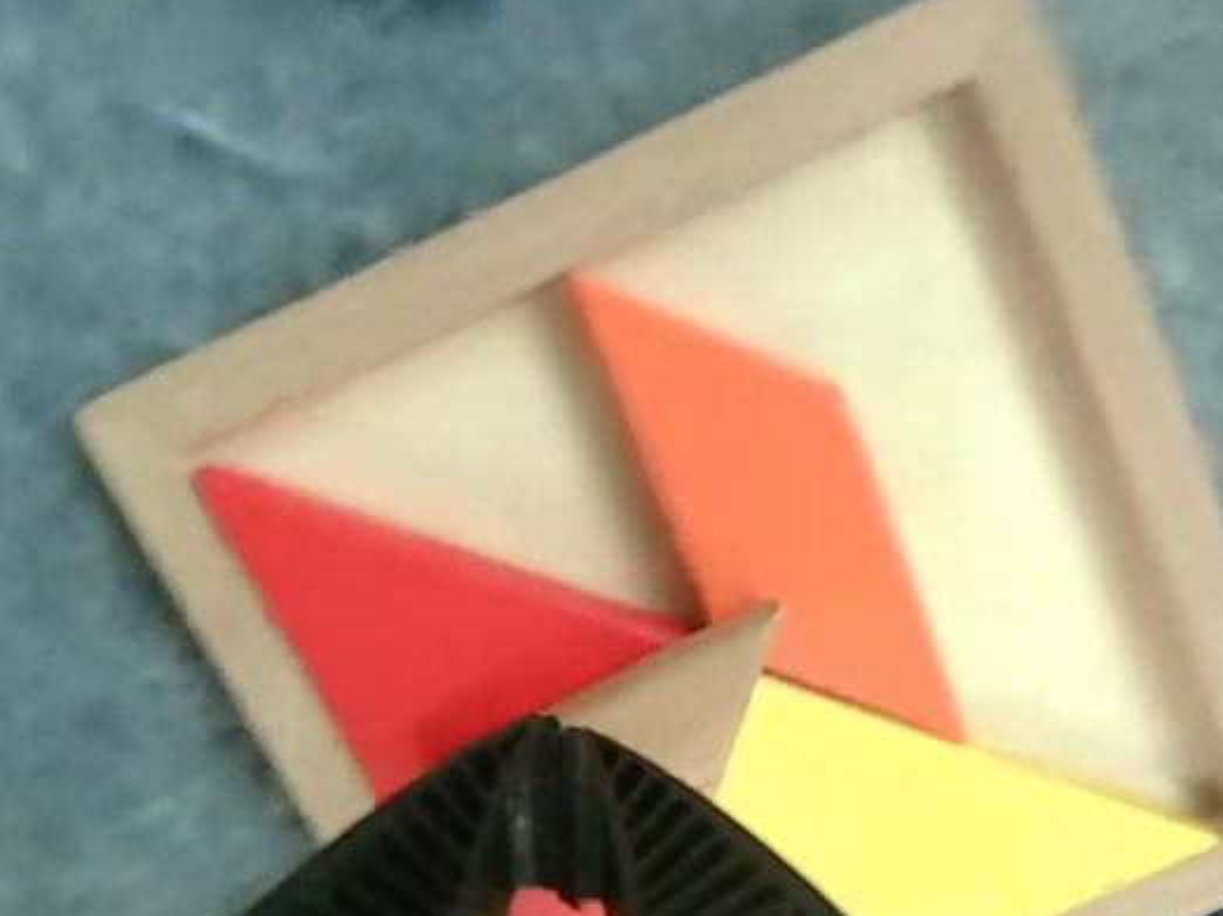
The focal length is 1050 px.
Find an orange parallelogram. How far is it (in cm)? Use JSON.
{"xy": [764, 483], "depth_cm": 12.6}
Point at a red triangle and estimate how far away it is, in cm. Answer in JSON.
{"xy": [392, 636], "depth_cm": 12.5}
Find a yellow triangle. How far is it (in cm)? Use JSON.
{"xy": [928, 837], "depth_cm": 13.3}
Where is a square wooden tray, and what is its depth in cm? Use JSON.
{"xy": [556, 226], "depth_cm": 11.7}
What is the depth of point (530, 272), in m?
0.12
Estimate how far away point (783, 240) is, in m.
0.12
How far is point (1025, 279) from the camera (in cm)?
12.6
